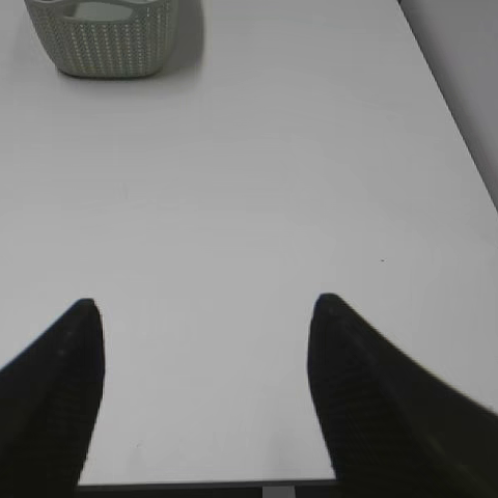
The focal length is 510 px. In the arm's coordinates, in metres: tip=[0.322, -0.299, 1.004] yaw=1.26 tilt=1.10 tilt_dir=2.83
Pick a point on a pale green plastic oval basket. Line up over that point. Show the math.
Pale green plastic oval basket: at (104, 47)
Where the gripper would land: below the picture
Offset right in the picture ≈ -0.096 m
Offset up in the picture ≈ 0.399 m
Picture right, in the arm's axes = (cos(yaw), sin(yaw)) = (cos(1.26), sin(1.26)) = (0.306, 0.952)
Picture up, in the arm's axes = (-sin(yaw), cos(yaw)) = (-0.952, 0.306)
Move = offset right × picture right + offset up × picture up = -0.096 × (0.306, 0.952) + 0.399 × (-0.952, 0.306) = (-0.409, 0.031) m
Target = tip + move = (0.322, -0.299) + (-0.409, 0.031) = (-0.087, -0.268) m
Length of the move = √((-0.409)² + 0.031²) = 0.410 m
Already lined up (within 0.02 m)? 0.410 ≥ 0.02, so no
